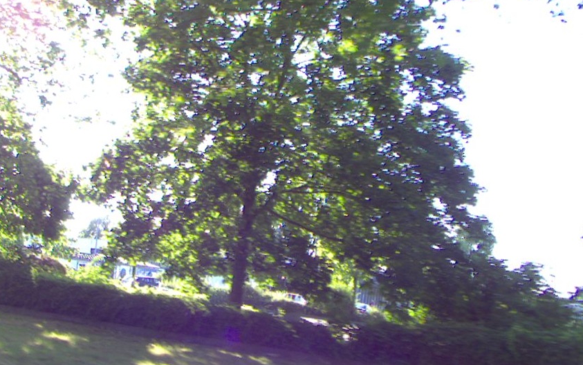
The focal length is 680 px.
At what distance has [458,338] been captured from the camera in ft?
47.9

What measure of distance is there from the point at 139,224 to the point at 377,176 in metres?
6.61

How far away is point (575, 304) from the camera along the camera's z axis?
1653 centimetres

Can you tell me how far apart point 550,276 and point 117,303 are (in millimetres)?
10615

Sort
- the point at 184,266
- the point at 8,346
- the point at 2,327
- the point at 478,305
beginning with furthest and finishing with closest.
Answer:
the point at 184,266
the point at 478,305
the point at 2,327
the point at 8,346

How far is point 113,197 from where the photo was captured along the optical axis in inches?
861

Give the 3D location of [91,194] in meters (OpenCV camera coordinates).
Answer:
(-6.05, 0.29, 20.29)

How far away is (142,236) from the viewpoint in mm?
18303

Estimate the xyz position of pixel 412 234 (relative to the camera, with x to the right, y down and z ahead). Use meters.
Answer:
(2.76, 1.21, 16.75)

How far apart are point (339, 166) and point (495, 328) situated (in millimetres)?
4751

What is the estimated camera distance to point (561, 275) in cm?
1720

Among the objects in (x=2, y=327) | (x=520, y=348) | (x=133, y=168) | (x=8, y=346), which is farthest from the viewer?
(x=133, y=168)

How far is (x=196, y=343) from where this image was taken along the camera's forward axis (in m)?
16.4

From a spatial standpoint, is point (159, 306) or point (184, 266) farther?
point (184, 266)

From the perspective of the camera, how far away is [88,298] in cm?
1793

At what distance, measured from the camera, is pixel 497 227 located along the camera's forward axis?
16.8 m

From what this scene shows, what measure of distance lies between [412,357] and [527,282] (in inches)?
112

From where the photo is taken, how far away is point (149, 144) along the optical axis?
711 inches

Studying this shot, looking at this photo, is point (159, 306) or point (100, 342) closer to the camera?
point (100, 342)

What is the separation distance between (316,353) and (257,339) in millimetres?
1500

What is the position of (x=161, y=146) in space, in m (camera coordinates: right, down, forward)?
(-3.71, -1.00, 19.48)

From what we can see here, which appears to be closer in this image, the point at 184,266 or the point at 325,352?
the point at 325,352

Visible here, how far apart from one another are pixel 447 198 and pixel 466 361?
432 cm
